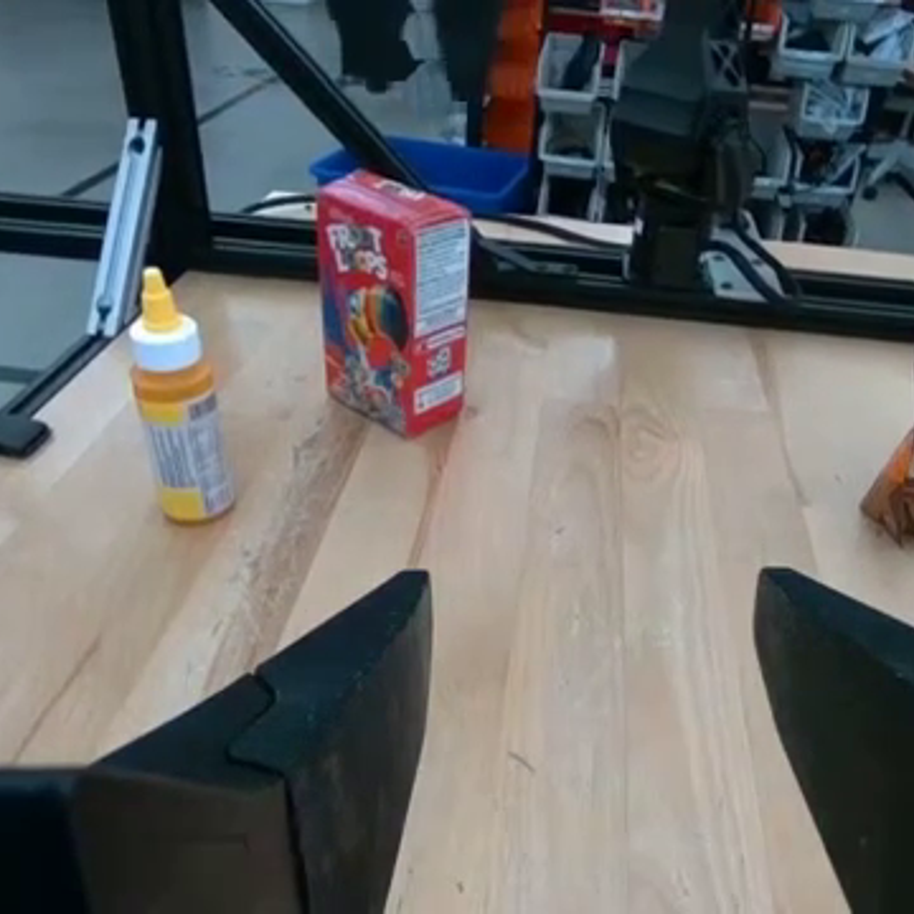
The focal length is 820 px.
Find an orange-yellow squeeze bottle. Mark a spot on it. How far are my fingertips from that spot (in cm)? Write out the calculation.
Where the fingertips would meet: pixel (592, 604), depth ≈ 10.9 cm
Orange-yellow squeeze bottle: pixel (171, 377), depth ≈ 34.4 cm
Forward = object depth - fingertip depth = 34.4 - 10.9 = 23.5 cm
Right of the fingertips ≈ -15.4 cm
Down from the fingertips ≈ -5.5 cm
Total distance = sqrt(forward^2 + right^2 + down^2) = sqrt(23.5^2 + (-15.4)^2 + (-5.5)^2) = 28.6 cm
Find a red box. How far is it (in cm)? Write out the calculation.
Position in the image: (392, 232)
Edges: (393, 181), (393, 430)
Size in the image = 430 - 181 = 249 px
Physical size ≈ 13.0 cm
Depth = focal length * physical size / size in the image = 820 * 13.0 / 249 = 42.8 cm
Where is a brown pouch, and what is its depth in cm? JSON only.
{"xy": [910, 493], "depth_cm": 39.1}
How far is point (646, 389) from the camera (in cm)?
51.8
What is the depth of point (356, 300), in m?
0.43
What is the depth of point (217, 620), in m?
0.34
